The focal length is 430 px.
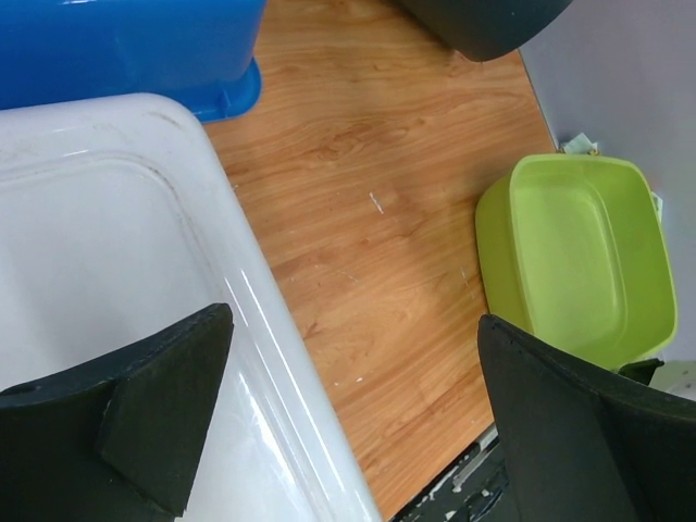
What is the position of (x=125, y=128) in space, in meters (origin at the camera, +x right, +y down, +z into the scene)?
(-0.111, -0.066, 0.204)

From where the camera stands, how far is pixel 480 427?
1.629 feet

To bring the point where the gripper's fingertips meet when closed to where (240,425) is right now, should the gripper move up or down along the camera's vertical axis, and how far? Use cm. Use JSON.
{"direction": "down", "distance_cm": 6.3}

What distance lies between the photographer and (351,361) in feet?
1.38

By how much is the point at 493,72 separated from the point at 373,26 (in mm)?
212

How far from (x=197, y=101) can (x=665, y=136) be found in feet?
2.17

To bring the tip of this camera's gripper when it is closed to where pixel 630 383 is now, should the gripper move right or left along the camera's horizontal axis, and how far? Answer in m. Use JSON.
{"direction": "right", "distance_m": 0.056}

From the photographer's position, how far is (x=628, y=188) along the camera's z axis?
2.131ft

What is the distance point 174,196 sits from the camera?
0.21 metres

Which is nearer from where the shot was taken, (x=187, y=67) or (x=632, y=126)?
(x=187, y=67)

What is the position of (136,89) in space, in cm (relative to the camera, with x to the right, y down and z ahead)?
(-16.1, -12.9, 31.0)

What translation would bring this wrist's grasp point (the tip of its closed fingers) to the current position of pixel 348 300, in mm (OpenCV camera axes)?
(-5, 17, 279)

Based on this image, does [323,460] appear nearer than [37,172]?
No

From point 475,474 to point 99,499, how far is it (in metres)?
0.49

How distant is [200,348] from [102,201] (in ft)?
0.38

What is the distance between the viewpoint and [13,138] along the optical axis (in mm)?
181

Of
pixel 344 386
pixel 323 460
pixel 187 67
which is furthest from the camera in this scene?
pixel 344 386

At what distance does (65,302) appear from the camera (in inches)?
7.18

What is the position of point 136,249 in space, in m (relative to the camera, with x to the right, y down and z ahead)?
(-0.103, -0.007, 0.199)

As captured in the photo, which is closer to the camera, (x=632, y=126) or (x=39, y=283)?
(x=39, y=283)

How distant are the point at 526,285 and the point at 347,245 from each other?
198mm

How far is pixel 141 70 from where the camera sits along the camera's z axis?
0.29 meters

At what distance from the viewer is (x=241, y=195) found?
38.5 cm

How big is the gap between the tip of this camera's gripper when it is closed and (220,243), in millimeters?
104

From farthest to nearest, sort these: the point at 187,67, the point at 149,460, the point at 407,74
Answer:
the point at 407,74, the point at 187,67, the point at 149,460

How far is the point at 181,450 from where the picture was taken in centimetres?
10.9
